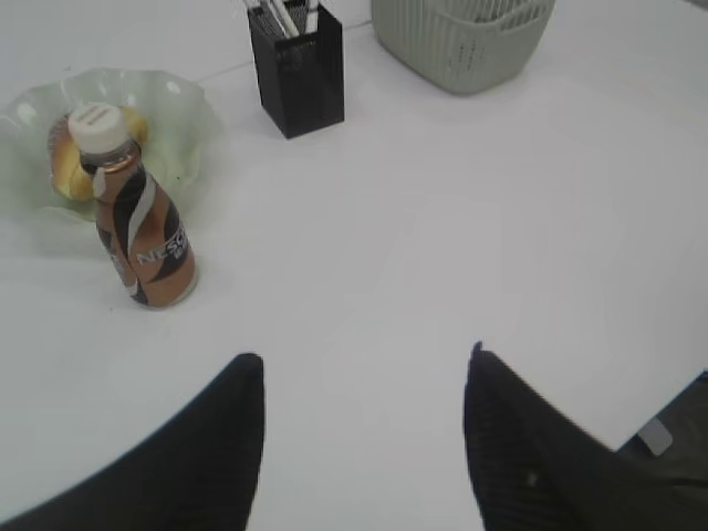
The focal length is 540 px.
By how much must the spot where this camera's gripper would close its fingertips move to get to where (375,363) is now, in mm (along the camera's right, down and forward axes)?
(14, 57, 292)

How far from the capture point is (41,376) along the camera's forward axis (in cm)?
40.8

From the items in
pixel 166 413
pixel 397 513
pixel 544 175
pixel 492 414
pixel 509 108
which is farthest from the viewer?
pixel 509 108

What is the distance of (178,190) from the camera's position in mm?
511

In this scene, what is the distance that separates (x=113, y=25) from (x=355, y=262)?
0.523 m

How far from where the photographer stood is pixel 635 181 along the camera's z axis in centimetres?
54.3

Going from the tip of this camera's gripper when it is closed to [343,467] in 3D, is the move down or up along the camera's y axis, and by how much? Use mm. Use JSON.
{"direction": "down", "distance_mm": 115}

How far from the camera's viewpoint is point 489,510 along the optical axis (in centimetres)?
10.3

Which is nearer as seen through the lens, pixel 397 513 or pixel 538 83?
pixel 397 513

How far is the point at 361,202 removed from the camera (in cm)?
52.5

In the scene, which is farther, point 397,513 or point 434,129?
point 434,129

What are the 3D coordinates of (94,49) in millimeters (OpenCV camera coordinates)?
(-332, -253, 703)

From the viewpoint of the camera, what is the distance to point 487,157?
568 mm

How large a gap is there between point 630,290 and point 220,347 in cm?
33.8

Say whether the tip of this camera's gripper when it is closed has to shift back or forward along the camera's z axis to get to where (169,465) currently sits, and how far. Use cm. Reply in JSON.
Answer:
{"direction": "back", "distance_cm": 4.4}

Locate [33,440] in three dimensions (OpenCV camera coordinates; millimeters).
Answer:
(-219, 133, 376)

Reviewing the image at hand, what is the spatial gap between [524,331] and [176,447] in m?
0.388

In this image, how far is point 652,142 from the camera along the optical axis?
1.915 feet

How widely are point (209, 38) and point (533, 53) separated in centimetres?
41.9

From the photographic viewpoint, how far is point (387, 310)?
0.444 meters

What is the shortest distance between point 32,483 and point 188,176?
0.867 feet

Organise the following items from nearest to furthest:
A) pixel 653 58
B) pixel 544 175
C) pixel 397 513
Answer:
pixel 397 513
pixel 544 175
pixel 653 58

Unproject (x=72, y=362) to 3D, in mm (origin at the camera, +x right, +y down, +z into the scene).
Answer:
(-213, 87, 415)

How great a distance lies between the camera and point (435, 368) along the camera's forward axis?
41.0cm

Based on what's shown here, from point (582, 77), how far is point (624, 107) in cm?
6.8

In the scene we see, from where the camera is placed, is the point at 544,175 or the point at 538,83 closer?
the point at 544,175

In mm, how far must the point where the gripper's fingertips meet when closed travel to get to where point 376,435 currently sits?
275
